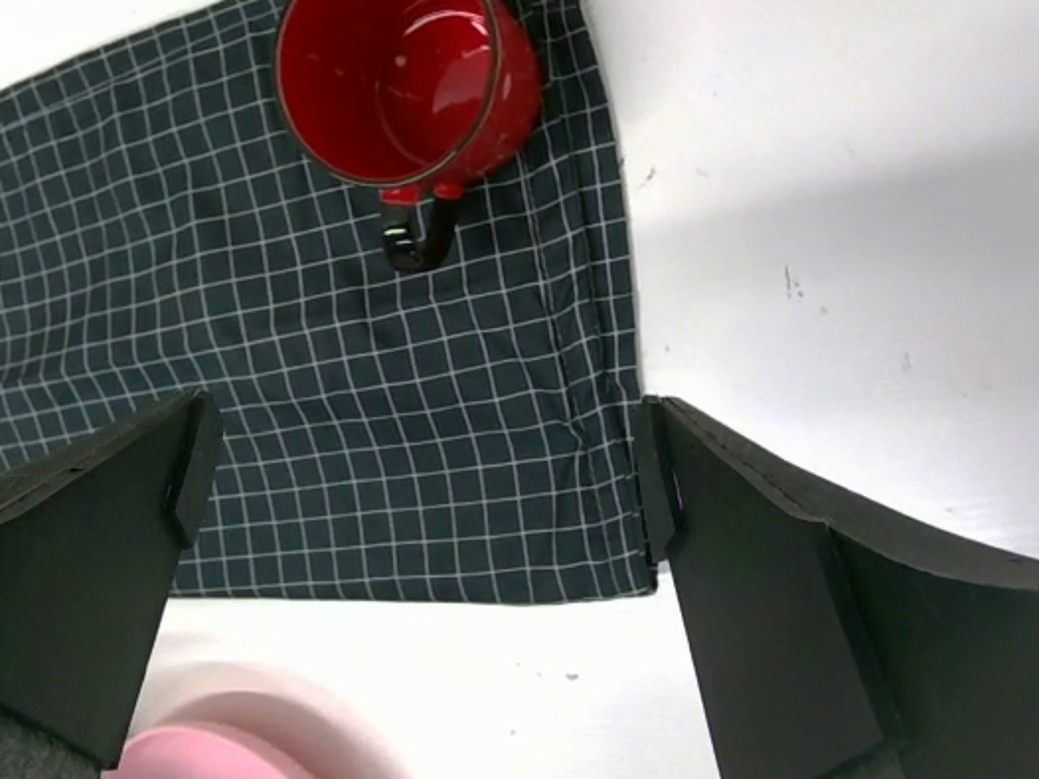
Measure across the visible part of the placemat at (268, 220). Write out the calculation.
Actual span ≈ 30.7 cm
Opposite edges: (216, 4), (360, 598)
Span in the image = √((360 - 216)² + (598 - 4)²) = 611 px
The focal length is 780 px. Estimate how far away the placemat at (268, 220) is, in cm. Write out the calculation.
Depth = focal length × actual span / span in the image = 780 × 30.7 / 611 = 39.2 cm
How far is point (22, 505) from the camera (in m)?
0.091
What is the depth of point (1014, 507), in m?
0.304
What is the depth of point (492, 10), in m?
0.262
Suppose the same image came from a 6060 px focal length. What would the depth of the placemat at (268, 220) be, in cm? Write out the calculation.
Depth = focal length × actual span / span in the image = 6060 × 30.7 / 611 = 304.5 cm
